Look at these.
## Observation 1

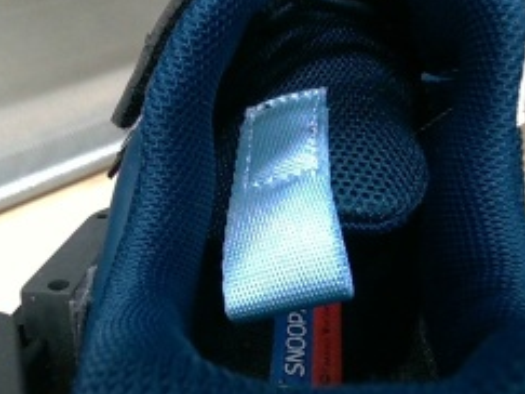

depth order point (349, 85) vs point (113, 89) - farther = point (113, 89)
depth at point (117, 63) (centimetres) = 27.3
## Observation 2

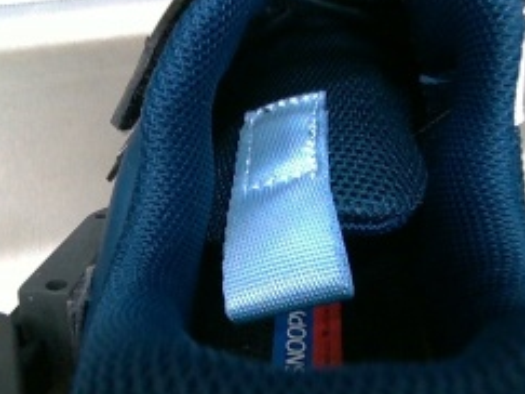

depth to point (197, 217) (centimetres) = 7.2
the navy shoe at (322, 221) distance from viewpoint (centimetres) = 7.2
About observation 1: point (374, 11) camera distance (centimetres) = 9.0
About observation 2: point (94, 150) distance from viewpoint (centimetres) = 19.2
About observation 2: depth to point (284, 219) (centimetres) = 7.4
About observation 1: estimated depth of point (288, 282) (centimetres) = 7.0
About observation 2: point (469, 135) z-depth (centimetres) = 7.3
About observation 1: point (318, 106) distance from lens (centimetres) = 8.3
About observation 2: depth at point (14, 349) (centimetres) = 6.7
